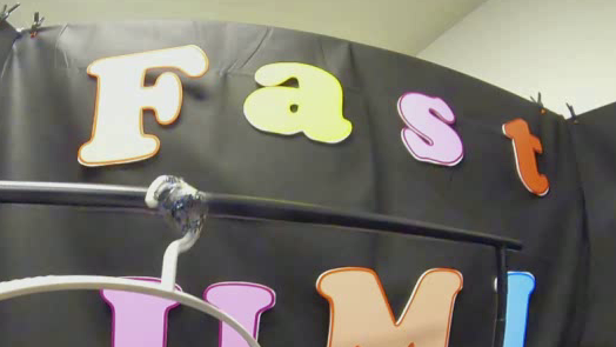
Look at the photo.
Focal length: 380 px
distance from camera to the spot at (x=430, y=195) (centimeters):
78.7
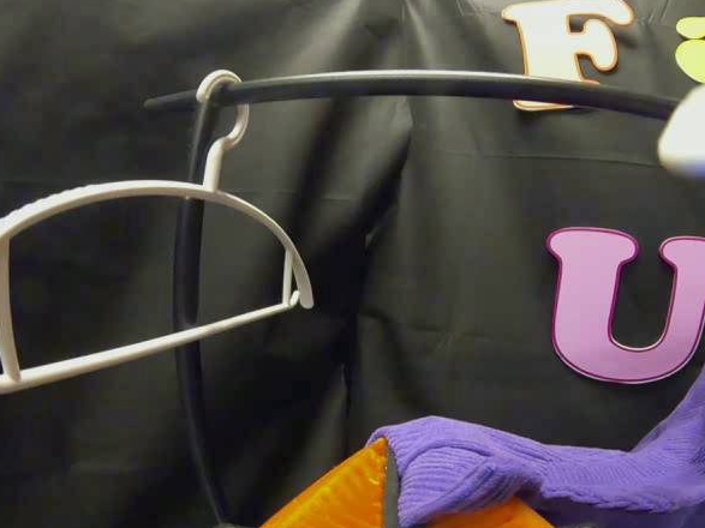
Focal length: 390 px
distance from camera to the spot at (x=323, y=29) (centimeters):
54.8
